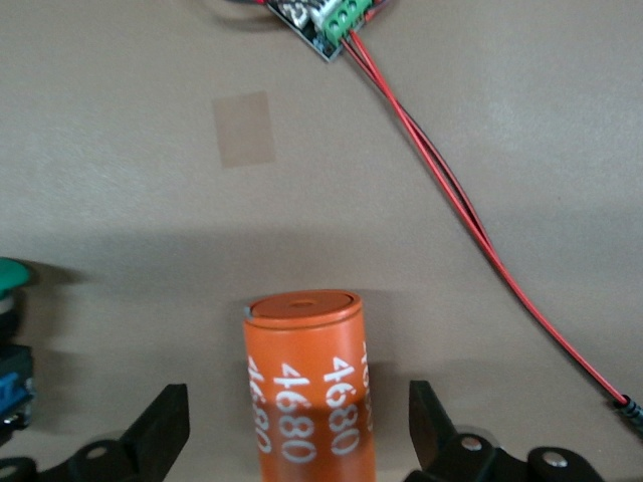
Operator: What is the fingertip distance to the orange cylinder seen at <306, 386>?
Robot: 1.5 in
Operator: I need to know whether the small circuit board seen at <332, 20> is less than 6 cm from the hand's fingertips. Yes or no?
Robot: no
